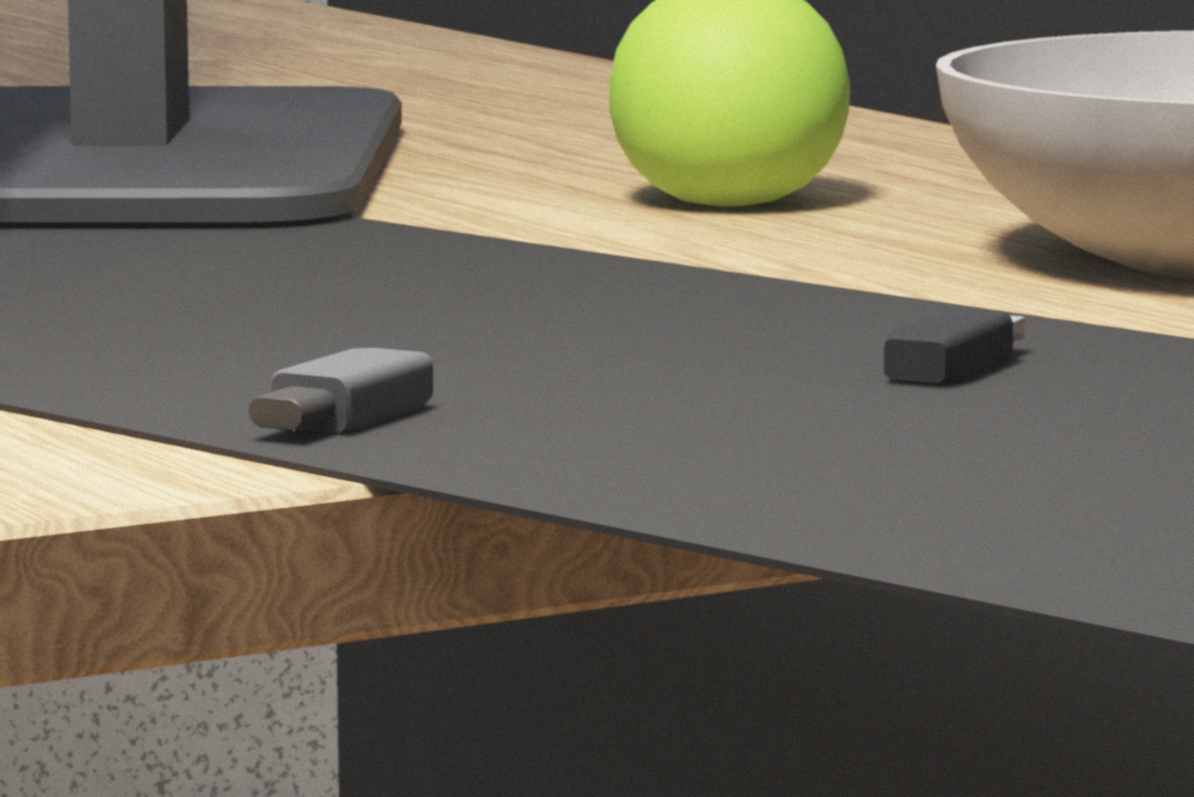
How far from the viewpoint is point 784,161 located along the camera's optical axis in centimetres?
114.0

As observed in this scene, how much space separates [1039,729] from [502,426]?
0.79m

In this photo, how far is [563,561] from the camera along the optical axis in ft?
2.75

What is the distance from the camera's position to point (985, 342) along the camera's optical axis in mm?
915

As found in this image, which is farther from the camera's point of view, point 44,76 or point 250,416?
point 44,76

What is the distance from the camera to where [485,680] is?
2.00 metres

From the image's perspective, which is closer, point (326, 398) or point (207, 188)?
point (326, 398)

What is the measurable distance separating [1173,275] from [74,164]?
29.0 centimetres

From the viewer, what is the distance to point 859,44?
1.68 meters

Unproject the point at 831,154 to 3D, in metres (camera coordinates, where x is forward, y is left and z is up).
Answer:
(1.157, -0.059, 0.062)

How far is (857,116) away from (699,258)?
0.912 ft

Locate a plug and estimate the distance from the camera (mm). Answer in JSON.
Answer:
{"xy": [345, 391], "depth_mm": 854}

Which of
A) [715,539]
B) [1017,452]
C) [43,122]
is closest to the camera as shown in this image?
[715,539]

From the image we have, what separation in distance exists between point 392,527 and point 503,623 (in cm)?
115.7

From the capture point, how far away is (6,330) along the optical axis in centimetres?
97.3

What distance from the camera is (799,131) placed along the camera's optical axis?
3.731ft

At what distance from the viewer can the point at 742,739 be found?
5.926ft

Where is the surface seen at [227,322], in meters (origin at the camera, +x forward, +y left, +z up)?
(0.982, 0.079, 0.016)
